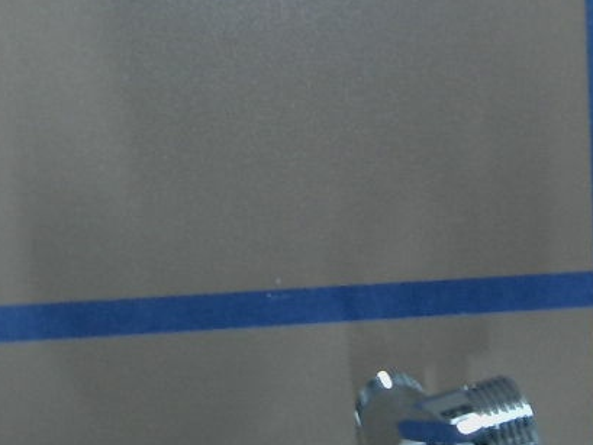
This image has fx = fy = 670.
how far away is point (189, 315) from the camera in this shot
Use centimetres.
About 18.5 cm.

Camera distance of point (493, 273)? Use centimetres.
I'd say 18.6 cm.

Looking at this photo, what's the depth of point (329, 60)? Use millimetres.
Estimated at 181 mm.

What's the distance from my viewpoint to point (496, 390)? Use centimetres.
Point (496, 390) sits about 15.8 cm away.

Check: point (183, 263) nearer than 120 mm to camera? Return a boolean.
False

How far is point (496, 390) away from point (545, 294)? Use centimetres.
Somewhere around 4.1 cm.

